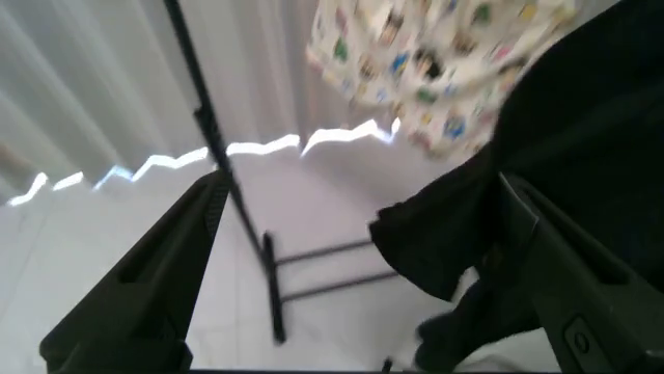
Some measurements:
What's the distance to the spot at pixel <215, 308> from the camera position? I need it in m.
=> The camera is 1.118 meters from the spot at pixel <215, 308>.
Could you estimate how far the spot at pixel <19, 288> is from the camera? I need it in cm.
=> That's 116.3 centimeters.
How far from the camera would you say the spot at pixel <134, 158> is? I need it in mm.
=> Approximately 1483 millimeters.
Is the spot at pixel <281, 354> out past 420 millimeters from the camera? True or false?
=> true
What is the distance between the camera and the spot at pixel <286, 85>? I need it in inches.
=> It's roughly 53.8 inches from the lens.
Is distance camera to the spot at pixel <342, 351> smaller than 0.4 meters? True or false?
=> false
